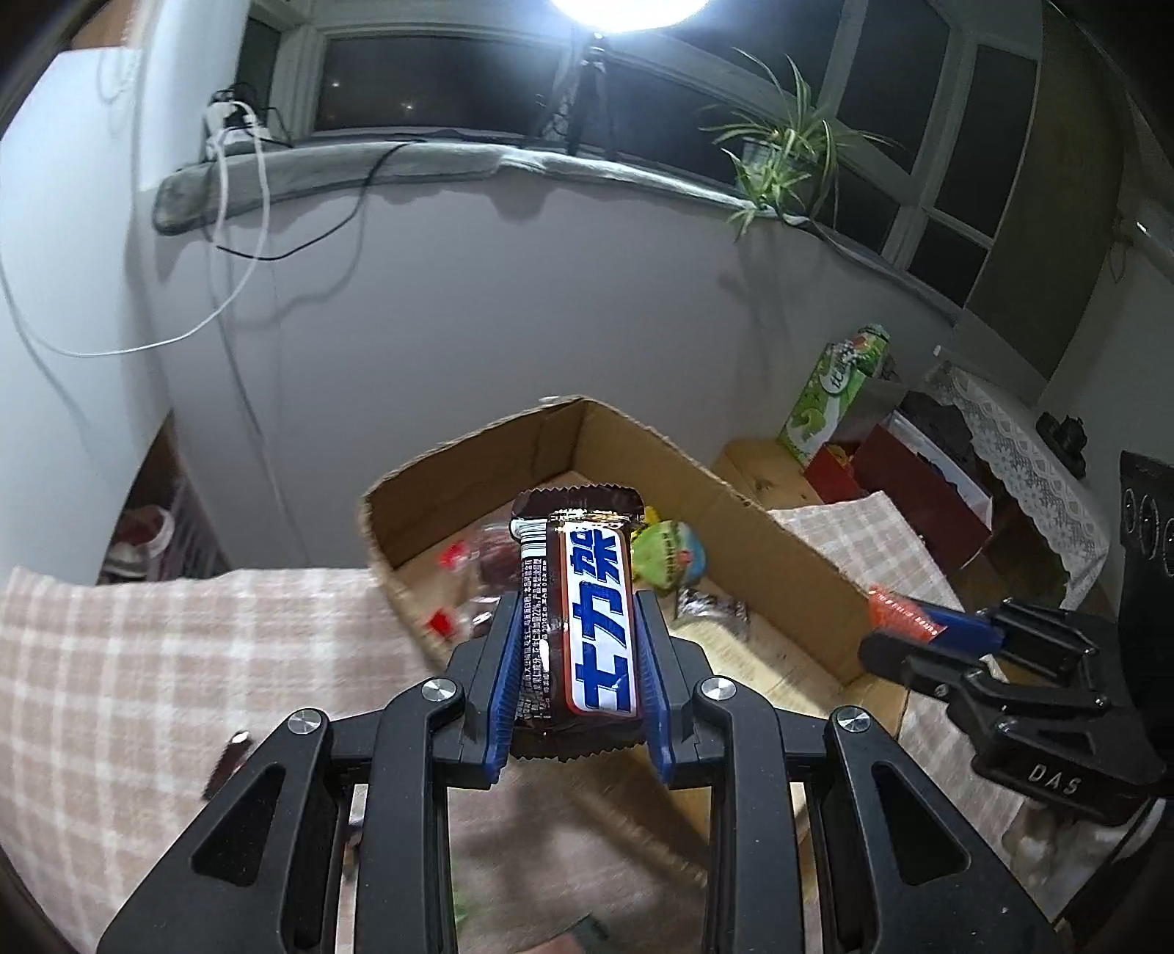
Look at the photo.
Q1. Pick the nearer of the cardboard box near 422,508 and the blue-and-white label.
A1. The blue-and-white label.

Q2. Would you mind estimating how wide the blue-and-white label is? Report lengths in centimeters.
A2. Approx. 1.6 cm.

